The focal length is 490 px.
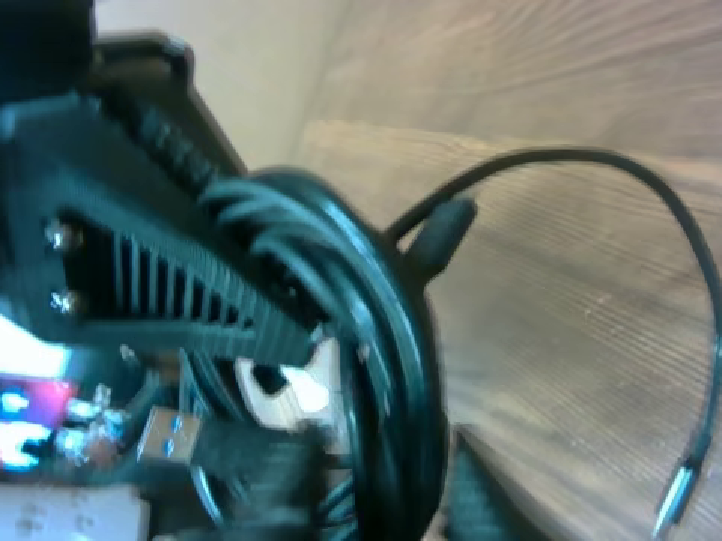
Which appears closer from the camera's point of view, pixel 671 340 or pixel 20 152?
pixel 20 152

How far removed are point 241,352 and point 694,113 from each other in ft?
0.861

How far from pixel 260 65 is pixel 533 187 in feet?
2.130

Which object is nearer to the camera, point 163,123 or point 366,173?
point 163,123

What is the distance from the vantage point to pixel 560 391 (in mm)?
273

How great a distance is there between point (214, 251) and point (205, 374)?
4.8 centimetres

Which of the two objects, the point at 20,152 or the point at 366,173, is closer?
the point at 20,152

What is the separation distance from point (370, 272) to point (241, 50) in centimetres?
84.5

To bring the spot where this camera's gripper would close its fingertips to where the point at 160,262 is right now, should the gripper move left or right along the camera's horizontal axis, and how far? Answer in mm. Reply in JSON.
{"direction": "left", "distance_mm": 52}

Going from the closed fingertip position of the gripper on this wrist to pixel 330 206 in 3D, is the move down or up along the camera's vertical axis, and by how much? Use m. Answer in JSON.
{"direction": "up", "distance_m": 0.046}

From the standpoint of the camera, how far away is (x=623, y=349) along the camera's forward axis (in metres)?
0.247

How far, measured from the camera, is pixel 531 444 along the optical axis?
281 mm

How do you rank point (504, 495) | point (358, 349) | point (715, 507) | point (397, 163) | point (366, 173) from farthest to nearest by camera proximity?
point (366, 173)
point (397, 163)
point (715, 507)
point (358, 349)
point (504, 495)

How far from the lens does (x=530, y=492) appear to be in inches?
10.74

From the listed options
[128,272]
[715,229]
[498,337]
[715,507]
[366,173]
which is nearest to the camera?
[128,272]

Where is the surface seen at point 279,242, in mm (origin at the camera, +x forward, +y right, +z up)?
(105, -17, 6)

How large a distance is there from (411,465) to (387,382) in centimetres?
1.5

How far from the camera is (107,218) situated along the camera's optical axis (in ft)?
0.347

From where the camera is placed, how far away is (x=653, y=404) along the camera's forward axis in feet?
0.740

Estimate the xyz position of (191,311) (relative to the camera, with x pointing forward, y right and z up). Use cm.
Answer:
(12.0, -4.0, -1.0)

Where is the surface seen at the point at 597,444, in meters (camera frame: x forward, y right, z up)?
(0.245, 0.123, -0.090)

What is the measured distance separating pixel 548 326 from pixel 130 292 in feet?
0.799

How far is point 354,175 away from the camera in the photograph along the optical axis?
0.621 m

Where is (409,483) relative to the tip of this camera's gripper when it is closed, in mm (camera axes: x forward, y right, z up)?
(-10, 2, -3)

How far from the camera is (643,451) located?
8.83 inches

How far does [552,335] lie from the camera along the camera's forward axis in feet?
0.948

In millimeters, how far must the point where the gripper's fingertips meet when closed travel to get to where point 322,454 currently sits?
20
